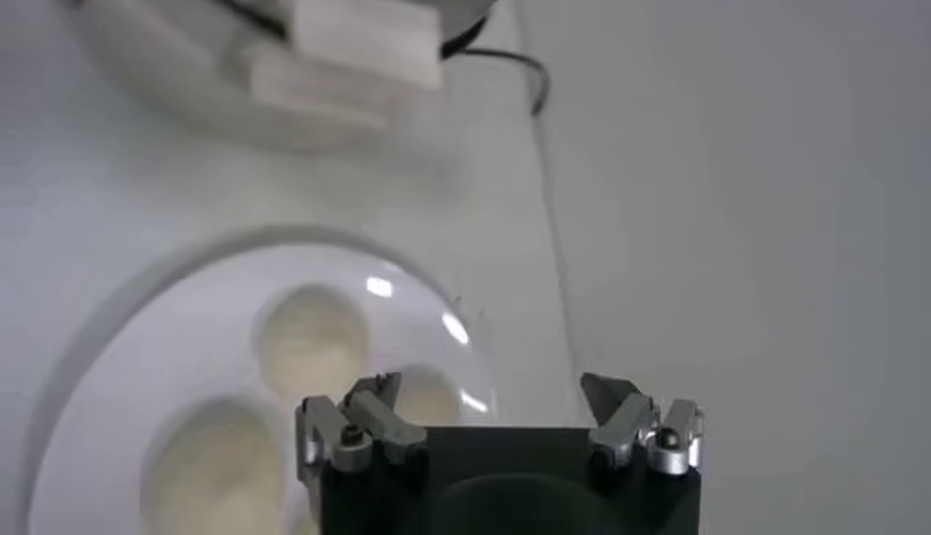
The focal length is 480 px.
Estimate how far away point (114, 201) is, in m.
0.314
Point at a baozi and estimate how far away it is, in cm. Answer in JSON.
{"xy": [309, 340], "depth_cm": 36.1}
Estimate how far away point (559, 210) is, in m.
0.541
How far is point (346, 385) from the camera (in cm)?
37.2
